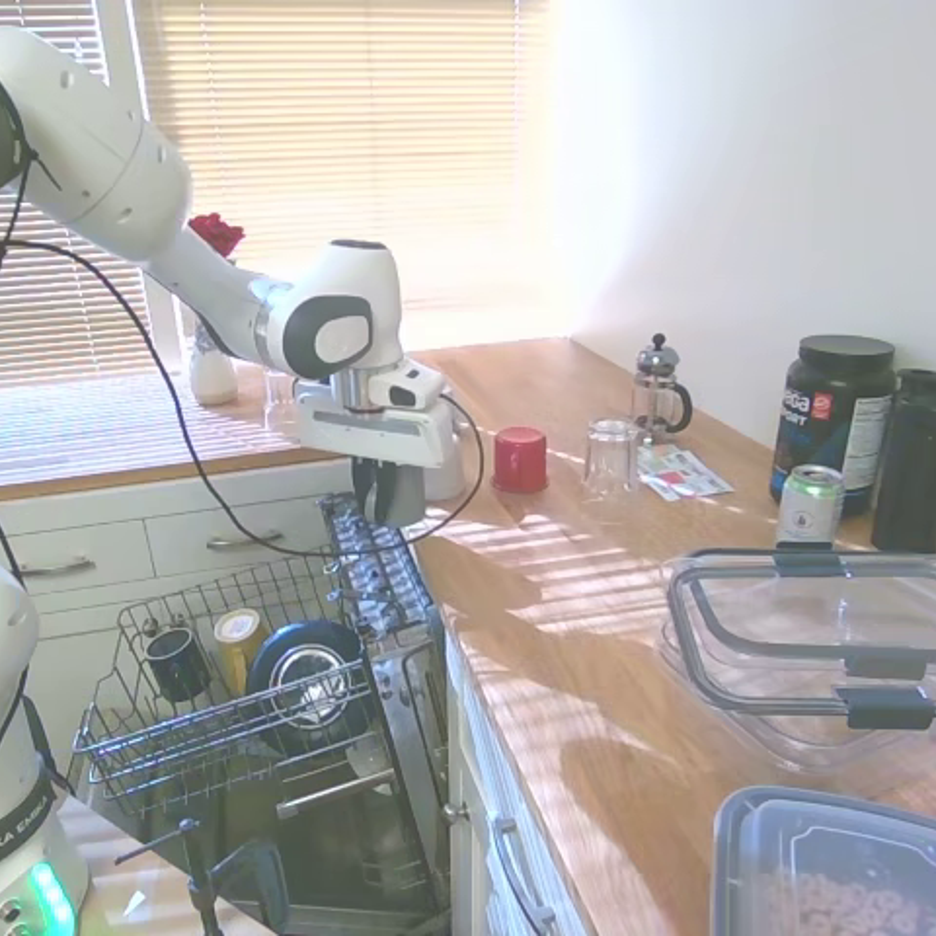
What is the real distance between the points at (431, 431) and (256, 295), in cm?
24.2
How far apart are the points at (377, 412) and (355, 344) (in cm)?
11.4
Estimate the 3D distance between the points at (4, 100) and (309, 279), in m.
0.334
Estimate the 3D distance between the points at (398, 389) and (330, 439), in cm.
13.5
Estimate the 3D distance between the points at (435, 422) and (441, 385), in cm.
4.6
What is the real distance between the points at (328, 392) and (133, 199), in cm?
36.6
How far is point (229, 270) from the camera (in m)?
0.815
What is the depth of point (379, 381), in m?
0.849
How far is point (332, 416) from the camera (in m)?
0.926
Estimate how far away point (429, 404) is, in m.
0.864
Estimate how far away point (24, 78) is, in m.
0.522
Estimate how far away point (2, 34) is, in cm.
52.5
